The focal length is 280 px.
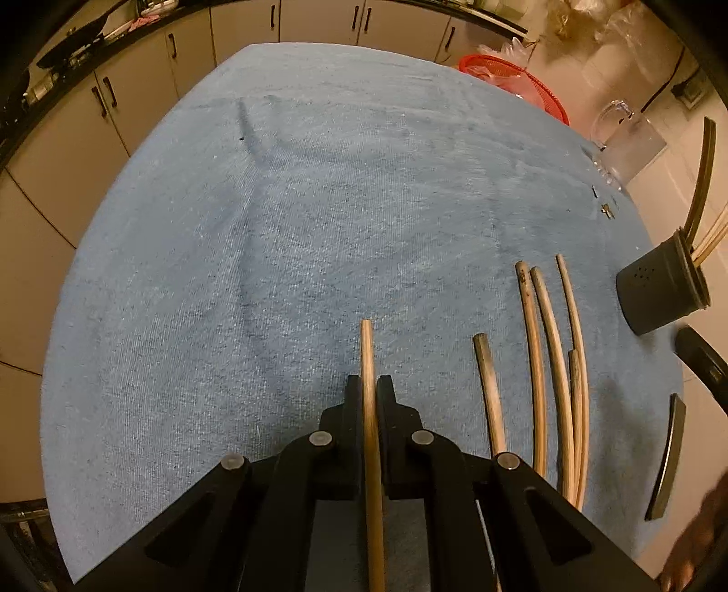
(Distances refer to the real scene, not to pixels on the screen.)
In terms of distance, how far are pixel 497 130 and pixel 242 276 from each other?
0.30 metres

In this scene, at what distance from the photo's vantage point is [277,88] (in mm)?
203

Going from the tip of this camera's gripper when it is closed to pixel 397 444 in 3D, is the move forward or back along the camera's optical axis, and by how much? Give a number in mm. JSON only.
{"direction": "back", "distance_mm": 54}

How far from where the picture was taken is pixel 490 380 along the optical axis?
134 millimetres

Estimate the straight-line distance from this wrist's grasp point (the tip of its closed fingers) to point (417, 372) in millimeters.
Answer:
28

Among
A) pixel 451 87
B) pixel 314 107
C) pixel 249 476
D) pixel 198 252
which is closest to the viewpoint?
pixel 249 476

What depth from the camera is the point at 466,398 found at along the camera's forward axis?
13.4 cm

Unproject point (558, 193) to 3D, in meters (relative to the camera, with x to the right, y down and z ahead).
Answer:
(0.201, -0.122, 0.217)

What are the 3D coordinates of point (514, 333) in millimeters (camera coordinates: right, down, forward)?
(91, 13, 151)

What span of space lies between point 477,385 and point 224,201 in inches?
7.17

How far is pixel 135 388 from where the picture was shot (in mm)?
105

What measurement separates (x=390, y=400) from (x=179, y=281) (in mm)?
123

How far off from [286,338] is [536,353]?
0.14 meters

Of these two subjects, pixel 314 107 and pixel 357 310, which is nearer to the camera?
pixel 357 310

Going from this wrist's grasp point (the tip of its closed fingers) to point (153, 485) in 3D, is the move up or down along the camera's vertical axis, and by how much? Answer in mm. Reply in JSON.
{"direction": "down", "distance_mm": 54}

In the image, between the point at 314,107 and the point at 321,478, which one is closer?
the point at 321,478

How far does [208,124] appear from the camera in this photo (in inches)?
6.79

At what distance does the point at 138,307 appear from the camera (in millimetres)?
118

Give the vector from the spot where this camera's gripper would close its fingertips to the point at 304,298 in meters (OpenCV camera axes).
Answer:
(-0.029, -0.042, 0.006)

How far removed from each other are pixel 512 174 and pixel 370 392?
0.757 feet

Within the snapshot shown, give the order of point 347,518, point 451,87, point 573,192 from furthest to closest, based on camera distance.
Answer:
point 451,87
point 573,192
point 347,518

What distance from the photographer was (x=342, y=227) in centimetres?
15.5

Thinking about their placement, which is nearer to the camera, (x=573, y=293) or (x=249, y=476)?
(x=249, y=476)

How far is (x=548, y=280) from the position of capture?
0.564 feet

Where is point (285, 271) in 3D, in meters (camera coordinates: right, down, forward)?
(-0.040, -0.021, 0.140)

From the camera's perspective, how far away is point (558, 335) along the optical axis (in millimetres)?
150

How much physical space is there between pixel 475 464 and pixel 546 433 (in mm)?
103
